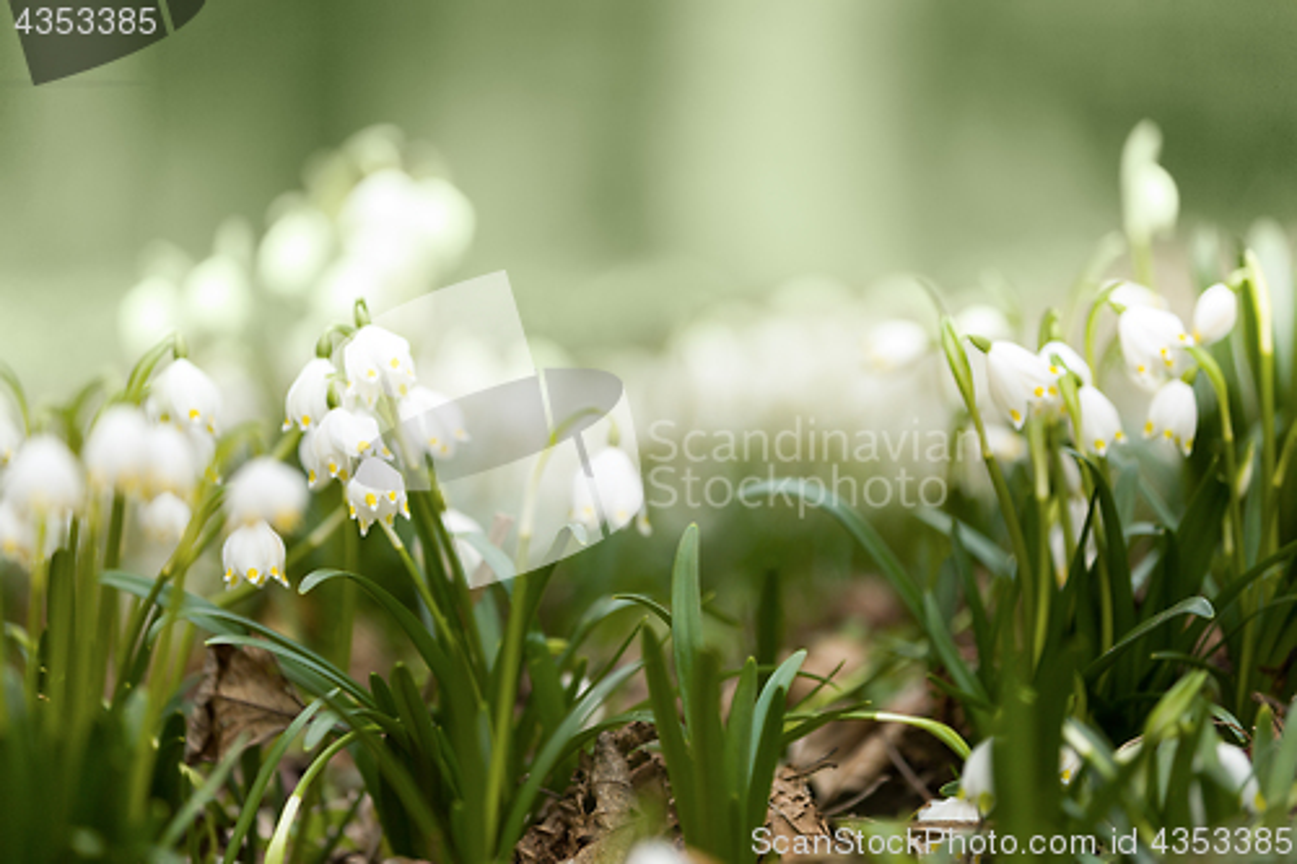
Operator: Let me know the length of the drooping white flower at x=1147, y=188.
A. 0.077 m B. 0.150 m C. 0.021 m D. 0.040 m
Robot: D
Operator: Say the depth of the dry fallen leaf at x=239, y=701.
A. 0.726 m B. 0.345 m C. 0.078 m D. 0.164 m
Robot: B
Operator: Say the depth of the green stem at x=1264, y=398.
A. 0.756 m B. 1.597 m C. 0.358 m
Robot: C
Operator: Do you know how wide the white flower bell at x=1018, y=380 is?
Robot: 0.019 m
